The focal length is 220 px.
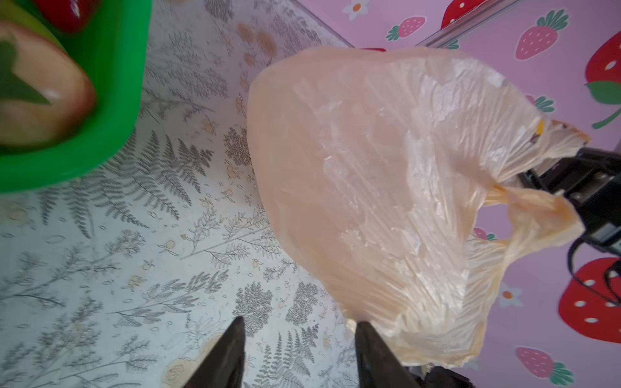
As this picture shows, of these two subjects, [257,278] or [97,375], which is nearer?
[97,375]

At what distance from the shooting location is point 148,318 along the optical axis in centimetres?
21.2

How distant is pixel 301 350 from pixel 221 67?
1.337 ft

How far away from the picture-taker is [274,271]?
0.319m

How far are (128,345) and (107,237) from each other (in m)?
0.095

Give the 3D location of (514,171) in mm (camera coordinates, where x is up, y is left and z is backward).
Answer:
(23, -163, -165)

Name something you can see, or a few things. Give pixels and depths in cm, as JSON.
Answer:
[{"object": "green basket", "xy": [117, 100], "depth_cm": 14.1}]

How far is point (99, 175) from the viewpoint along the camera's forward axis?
0.201m

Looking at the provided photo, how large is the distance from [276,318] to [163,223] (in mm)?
192

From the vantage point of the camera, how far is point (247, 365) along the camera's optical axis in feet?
0.897

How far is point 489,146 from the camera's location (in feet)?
0.508

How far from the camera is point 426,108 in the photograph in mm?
143

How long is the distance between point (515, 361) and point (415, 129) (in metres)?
0.769

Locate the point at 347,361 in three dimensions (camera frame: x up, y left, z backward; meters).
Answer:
(-0.274, -0.086, -0.404)

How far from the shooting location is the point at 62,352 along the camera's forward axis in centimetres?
17.2

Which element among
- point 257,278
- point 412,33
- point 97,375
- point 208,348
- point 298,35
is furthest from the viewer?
point 412,33

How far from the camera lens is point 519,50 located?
52.3cm

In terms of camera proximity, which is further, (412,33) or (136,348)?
(412,33)
